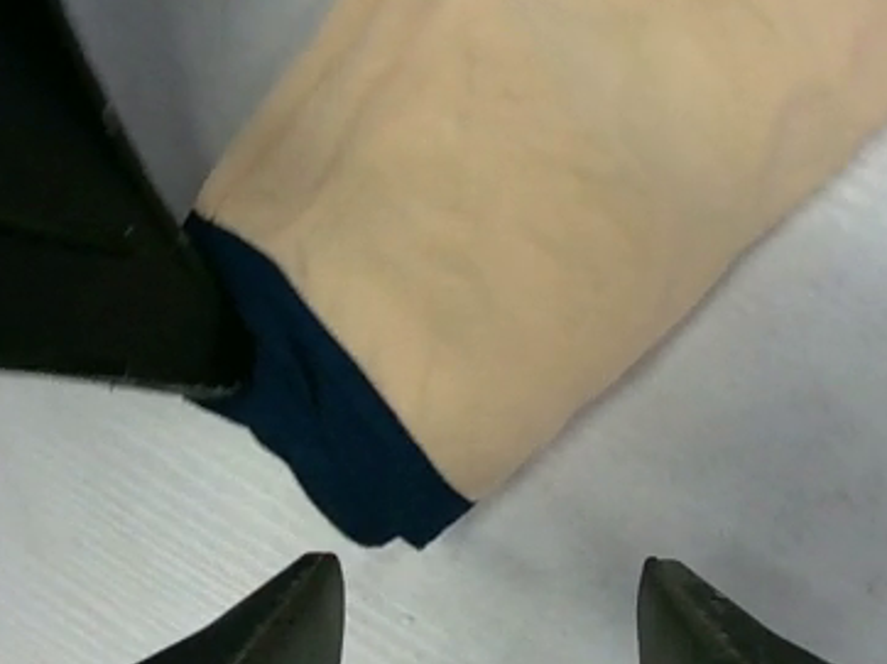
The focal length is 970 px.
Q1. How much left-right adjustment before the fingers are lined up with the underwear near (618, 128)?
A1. I'd say 0.027 meters to the right.

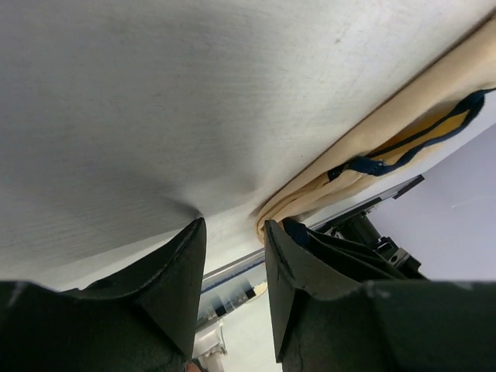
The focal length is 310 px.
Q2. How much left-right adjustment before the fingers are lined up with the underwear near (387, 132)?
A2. I'd say 0.075 meters to the right.

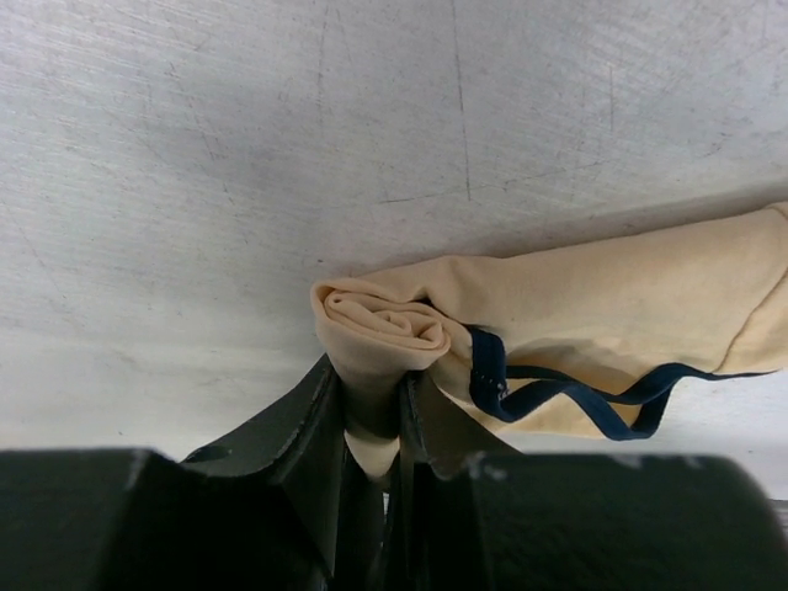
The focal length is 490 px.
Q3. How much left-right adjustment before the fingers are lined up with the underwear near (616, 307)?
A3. I'd say 0.063 meters to the right.

